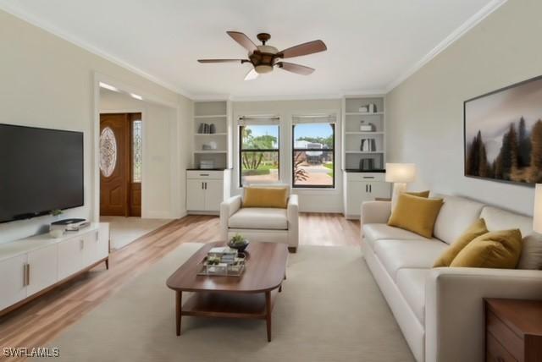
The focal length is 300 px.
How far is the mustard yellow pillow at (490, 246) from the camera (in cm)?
158.7
